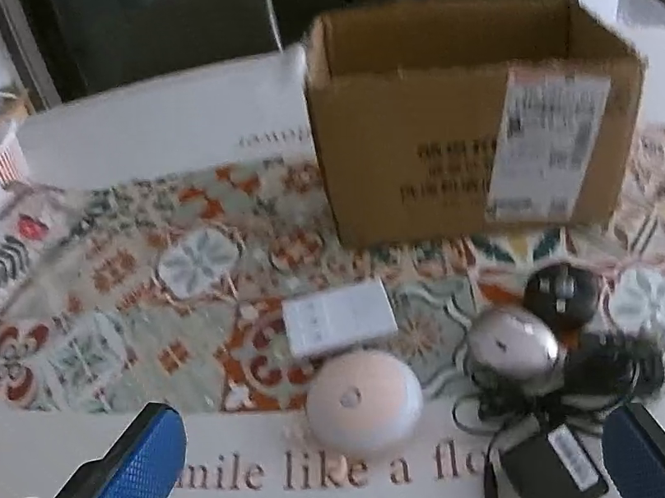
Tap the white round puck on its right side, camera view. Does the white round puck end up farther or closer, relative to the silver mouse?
farther
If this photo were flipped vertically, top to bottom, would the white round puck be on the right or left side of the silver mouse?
left
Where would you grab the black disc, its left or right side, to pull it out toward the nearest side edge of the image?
right
